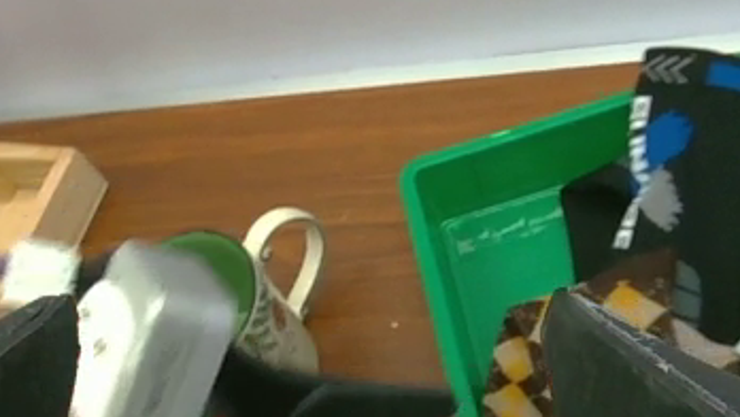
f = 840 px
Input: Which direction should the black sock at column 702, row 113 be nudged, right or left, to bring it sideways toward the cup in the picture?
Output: left
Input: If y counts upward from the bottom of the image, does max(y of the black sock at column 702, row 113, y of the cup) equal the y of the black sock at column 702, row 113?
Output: yes
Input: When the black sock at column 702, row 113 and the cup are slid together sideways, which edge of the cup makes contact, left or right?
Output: right
